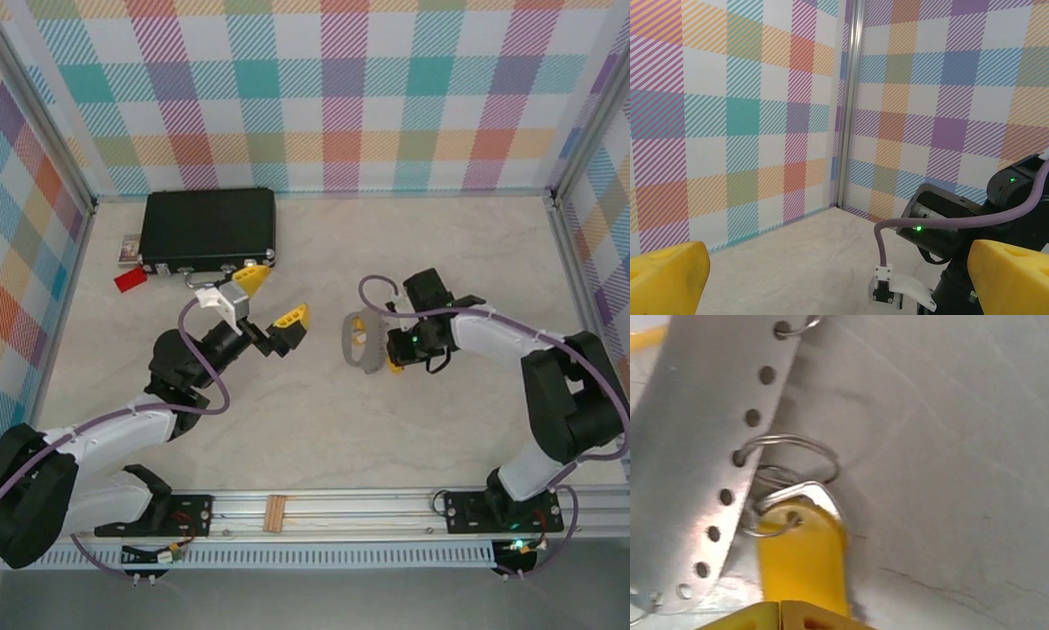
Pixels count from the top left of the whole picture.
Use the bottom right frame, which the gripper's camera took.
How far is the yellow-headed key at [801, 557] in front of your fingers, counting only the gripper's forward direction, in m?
Estimated 0.022 meters.

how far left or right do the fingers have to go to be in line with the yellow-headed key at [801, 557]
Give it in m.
Roughly 0.006 meters to the right for the yellow-headed key at [801, 557].

